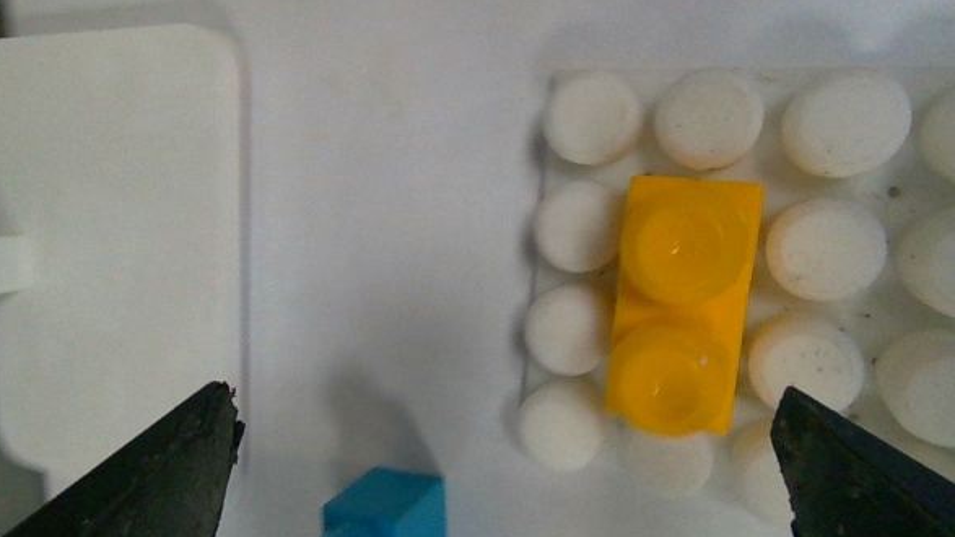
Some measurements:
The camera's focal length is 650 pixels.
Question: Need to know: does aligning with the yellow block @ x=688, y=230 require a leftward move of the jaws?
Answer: No.

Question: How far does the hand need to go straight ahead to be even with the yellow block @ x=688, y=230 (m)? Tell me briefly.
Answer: The axial distance from the jaws to the yellow block @ x=688, y=230 is 0.063 m.

